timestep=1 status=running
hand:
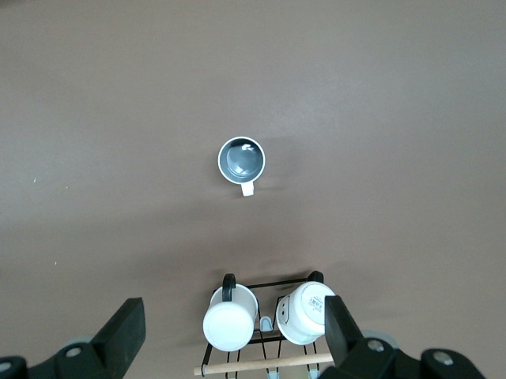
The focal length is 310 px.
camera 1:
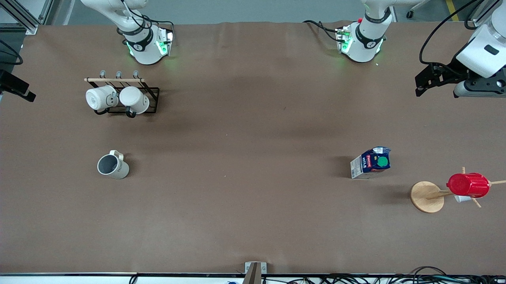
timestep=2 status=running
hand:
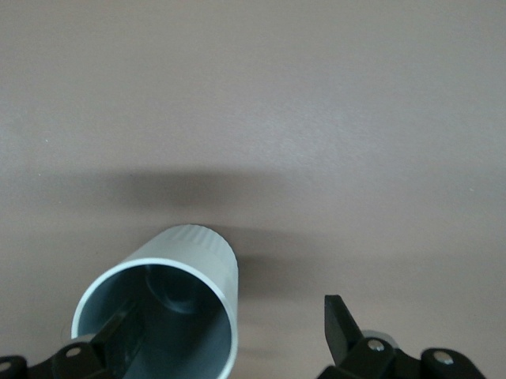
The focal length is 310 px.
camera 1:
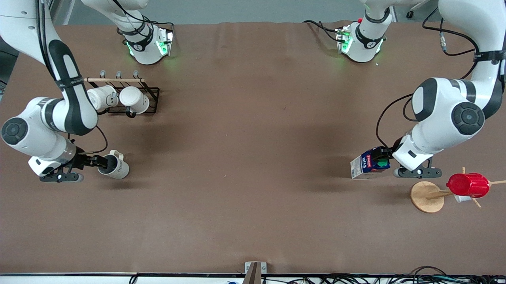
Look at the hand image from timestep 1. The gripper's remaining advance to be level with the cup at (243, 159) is 437 mm.
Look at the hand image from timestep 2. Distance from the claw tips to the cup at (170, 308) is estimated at 86 mm.
